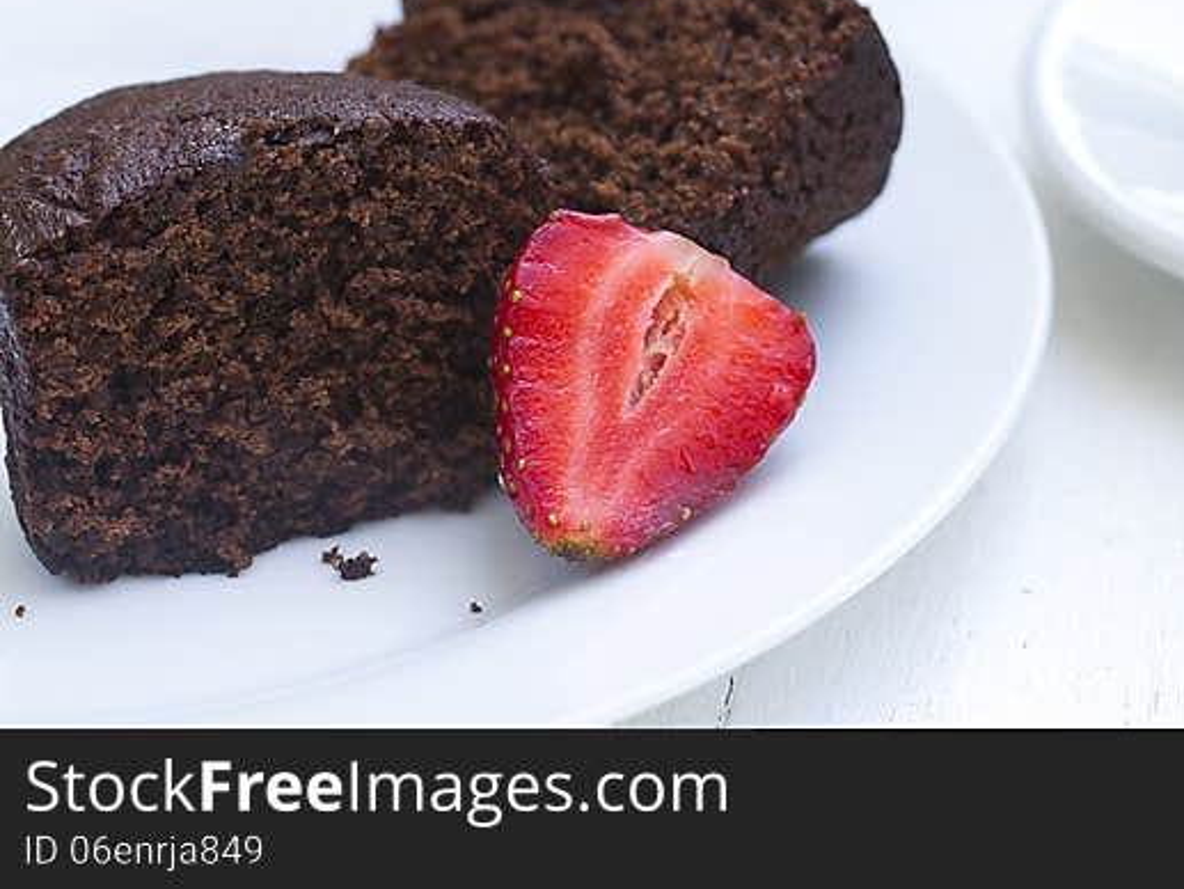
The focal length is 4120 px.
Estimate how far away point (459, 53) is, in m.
0.45
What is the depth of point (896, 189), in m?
0.45
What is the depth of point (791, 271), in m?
0.44
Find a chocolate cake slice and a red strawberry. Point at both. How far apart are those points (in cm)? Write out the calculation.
Chocolate cake slice: at (662, 74), depth ~ 43.9 cm
Red strawberry: at (633, 381), depth ~ 40.3 cm
Gap in the image plane ~ 3.1 cm
Depth gap = 43.9 - 40.3 = 3.6 cm
Total distance = sqrt(gap in the image plane**2 + depth gap**2) = sqrt(3.1**2 + 3.6**2) = 4.8 cm
